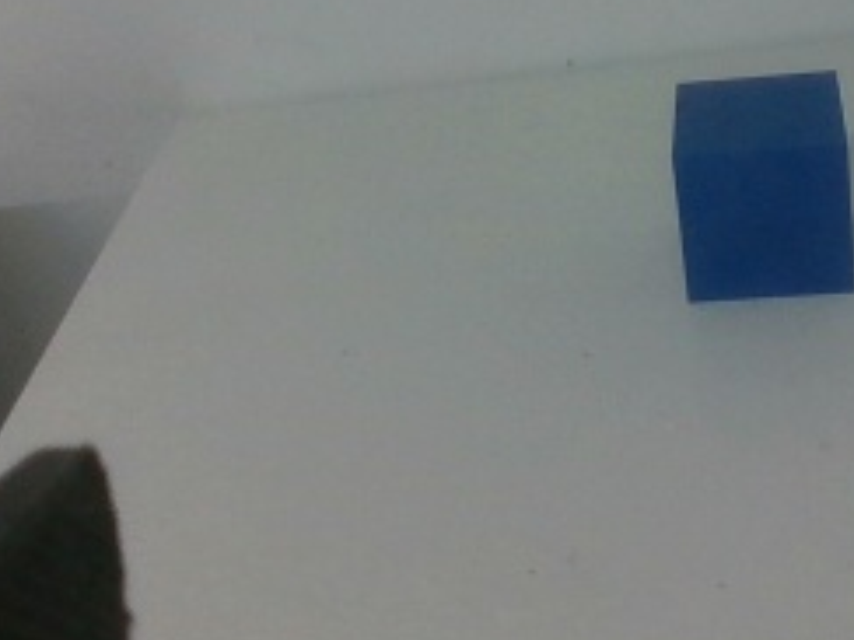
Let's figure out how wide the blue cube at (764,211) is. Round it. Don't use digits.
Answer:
five centimetres
